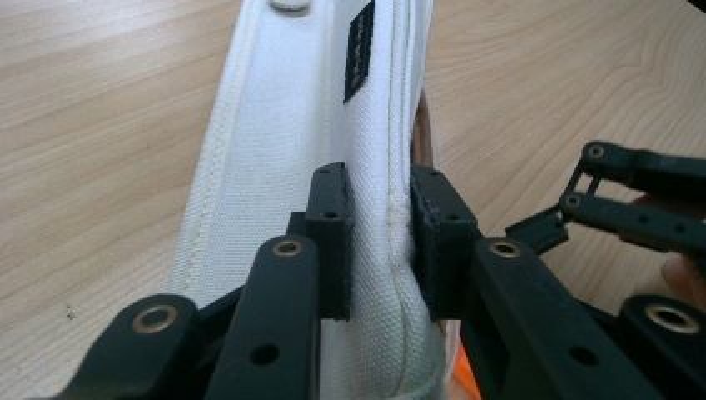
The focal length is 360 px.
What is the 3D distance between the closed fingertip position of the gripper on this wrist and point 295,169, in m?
0.079

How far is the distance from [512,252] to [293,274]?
45mm

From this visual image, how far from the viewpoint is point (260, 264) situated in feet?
0.231

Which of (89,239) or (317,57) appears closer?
(89,239)

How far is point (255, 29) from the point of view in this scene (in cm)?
21.3

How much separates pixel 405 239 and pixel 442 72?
19.3 centimetres

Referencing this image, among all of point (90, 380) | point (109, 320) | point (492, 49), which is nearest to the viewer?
point (90, 380)

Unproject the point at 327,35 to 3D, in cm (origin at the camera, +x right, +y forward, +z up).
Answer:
(-1.6, 21.7, 9.9)

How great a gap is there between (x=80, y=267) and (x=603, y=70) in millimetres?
382

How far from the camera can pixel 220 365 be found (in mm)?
49

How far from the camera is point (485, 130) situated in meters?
0.234

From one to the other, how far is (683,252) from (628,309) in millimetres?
96

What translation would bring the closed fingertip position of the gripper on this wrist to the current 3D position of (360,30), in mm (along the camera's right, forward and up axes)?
(-2, 20, 55)

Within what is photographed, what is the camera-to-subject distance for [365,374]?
84 millimetres

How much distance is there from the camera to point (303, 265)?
0.070 metres

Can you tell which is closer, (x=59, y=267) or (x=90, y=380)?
(x=90, y=380)

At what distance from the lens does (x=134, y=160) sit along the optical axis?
0.169 m

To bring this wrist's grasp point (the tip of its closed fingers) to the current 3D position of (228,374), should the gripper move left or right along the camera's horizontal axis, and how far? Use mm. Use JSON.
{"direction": "left", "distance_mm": 21}

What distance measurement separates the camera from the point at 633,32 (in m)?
0.344

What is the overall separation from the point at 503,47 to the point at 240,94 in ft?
0.687

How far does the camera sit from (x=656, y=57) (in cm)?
33.3

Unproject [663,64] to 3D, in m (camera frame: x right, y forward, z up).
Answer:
(0.286, 0.330, 0.125)

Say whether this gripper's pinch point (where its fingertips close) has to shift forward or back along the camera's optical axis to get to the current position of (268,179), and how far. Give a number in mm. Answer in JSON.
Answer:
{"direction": "forward", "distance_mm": 67}

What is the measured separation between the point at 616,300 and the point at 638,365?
17.3cm

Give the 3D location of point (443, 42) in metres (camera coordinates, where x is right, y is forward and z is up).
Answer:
(0.067, 0.267, 0.117)

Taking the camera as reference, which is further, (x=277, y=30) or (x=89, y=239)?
(x=277, y=30)

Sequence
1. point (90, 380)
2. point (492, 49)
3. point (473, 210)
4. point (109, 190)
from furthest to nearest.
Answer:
point (492, 49)
point (473, 210)
point (109, 190)
point (90, 380)
